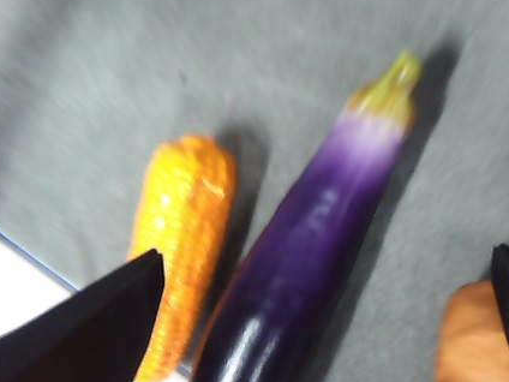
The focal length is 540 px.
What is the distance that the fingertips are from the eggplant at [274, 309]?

10.8 centimetres

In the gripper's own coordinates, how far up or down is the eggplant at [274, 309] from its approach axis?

down 7.4 centimetres

